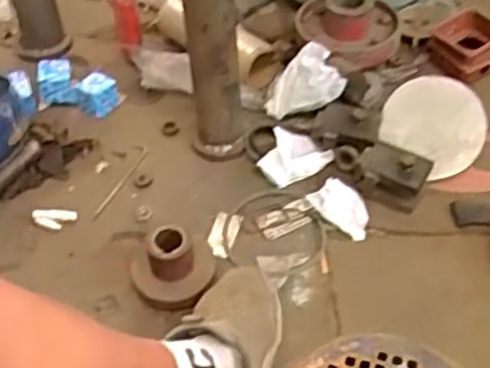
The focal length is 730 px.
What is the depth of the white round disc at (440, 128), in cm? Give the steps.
Endpoints: (394, 90), (477, 159)
Physical size ~ 17.1 cm
Apparent size = sqrt((477 - 394)**2 + (159 - 90)**2) = 108 px
Distance = focal length * physical size / apparent size = 730 * 17.1 / 108 = 115.6 cm
